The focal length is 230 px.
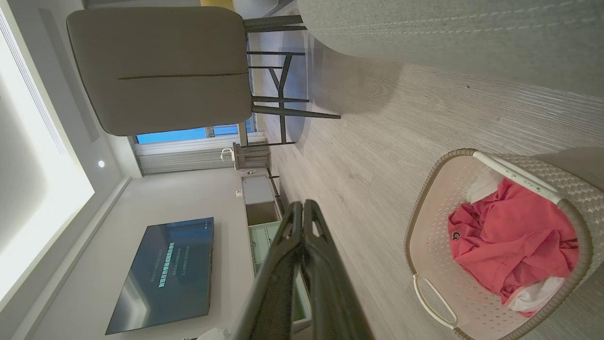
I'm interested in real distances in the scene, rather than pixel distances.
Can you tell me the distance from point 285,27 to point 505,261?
3.257 ft

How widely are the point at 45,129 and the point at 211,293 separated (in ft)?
8.345

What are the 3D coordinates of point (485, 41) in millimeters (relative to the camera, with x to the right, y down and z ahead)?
(123, -84, 150)

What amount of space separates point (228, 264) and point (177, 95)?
186.1 centimetres

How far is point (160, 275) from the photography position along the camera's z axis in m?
2.042

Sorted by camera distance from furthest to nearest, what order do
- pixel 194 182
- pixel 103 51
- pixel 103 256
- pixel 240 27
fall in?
pixel 194 182 → pixel 103 256 → pixel 240 27 → pixel 103 51

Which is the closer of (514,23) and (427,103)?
(514,23)

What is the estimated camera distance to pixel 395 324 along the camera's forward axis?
0.832m

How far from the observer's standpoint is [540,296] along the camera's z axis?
33.6 centimetres

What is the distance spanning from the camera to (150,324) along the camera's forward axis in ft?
5.509

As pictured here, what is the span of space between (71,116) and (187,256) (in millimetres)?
2294

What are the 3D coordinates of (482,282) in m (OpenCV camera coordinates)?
(0.341, 0.216, 0.423)

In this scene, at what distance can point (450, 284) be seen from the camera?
448mm

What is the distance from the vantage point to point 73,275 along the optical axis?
212.3 centimetres

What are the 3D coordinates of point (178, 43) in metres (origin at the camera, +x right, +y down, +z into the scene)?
(-0.413, -0.418, 0.770)

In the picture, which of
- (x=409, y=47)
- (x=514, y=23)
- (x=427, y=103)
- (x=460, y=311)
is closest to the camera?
(x=514, y=23)

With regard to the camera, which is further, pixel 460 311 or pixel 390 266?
pixel 390 266

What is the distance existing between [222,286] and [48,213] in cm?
208.5

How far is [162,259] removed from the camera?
7.203ft

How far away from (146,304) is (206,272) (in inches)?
19.28

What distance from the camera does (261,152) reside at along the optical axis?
342.5 cm

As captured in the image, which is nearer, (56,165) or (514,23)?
(514,23)

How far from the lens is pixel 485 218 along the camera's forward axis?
1.356 ft
